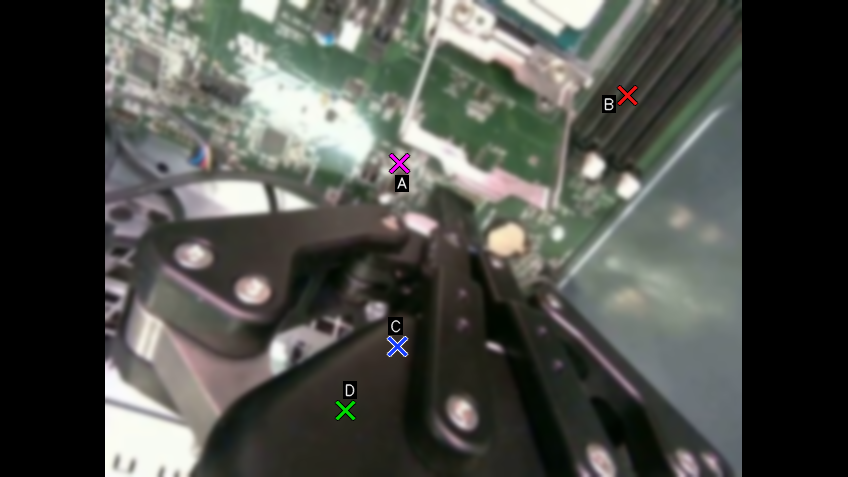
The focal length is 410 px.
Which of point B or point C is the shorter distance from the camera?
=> Point C, by the look of it.
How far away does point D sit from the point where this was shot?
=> 6.1 cm from the camera.
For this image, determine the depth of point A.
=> 19.6 cm, roughly.
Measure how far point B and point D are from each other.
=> They're about 17.8 cm apart.
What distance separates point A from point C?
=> The distance is about 13.1 cm.
